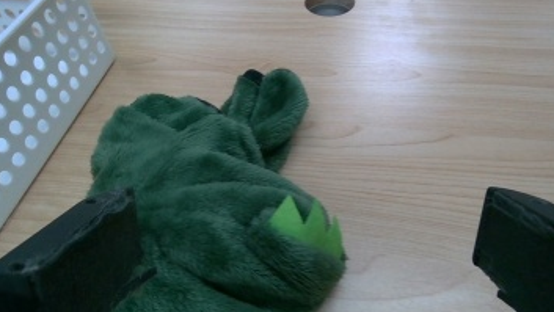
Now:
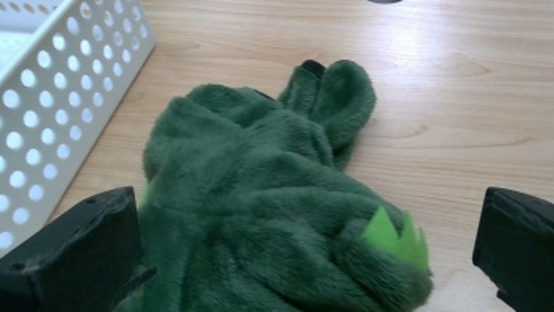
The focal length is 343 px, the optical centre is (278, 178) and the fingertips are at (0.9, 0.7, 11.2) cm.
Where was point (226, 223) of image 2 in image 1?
[154, 216]
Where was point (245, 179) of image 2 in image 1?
[175, 177]
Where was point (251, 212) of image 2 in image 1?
[177, 205]
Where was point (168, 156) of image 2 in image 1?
[109, 158]
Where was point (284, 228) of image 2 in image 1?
[205, 218]
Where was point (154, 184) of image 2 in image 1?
[94, 184]
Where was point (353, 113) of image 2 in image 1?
[285, 116]
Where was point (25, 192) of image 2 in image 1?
out of view
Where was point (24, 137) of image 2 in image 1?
out of view
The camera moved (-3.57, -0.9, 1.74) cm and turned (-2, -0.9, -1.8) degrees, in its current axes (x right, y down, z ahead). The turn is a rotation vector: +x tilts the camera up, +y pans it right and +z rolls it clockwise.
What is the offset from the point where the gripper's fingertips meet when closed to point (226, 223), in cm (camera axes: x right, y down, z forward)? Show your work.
Match in image 1: (154, 216)
Lens distortion: small
Corrected for the turn = (154, 216) rotated by (2, 0.9, 1.8) degrees = (159, 200)
Shift in x = 159 − 226 = -67 px
Pixels from centre = 159 − 278 = -119 px
Depth = (focal length × move right − pixels from centre × move ahead) ÷ shift = (343 × (-3.57) − (-119) × 1.74) ÷ (-67) = (-1224.51 − (-207.06)) ÷ (-67) = -1017.45 ÷ (-67) = 15.2 cm
Right of the camera = (x − centre x) × depth ÷ focal length = (226 − 278) × 15.2 ÷ 343 = -2.3 cm
Down from the camera = (y − centre y) × depth ÷ focal length = (223 − 178) × 15.2 ÷ 343 = 2.0 cm
From the fingertips = (right, down, depth) − fingertips = (-2.3, 2.0, 15.2) − (0.9, 0.7, 11.2) = (-3.2, 1.3, 4.0) cm
Between the fingers? no
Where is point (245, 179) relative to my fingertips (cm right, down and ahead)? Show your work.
Match in image 1: (175, 177)
Lens distortion: small
Corrected for the turn = (175, 177) rotated by (2, 0.9, 1.8) degrees = (181, 162)
Shift in x = 181 − 245 = -64 px
Pixels from centre = 181 − 278 = -97 px
Depth = (focal length × move right − pixels from centre × move ahead) ÷ shift = (343 × (-3.57) − (-97) × 1.74) ÷ (-64) = (-1224.51 − (-168.78)) ÷ (-64) = -1055.73 ÷ (-64) = 16.5 cm
Right of the camera = (x − centre x) × depth ÷ focal length = (245 − 278) × 16.5 ÷ 343 = -1.6 cm
Down from the camera = (y − centre y) × depth ÷ focal length = (179 − 178) × 16.5 ÷ 343 = 0.0 cm
From the fingertips = (right, down, depth) − fingertips = (-1.6, 0.0, 16.5) − (0.9, 0.7, 11.2) = (-2.5, -0.7, 5.3) cm
Between the fingers? no
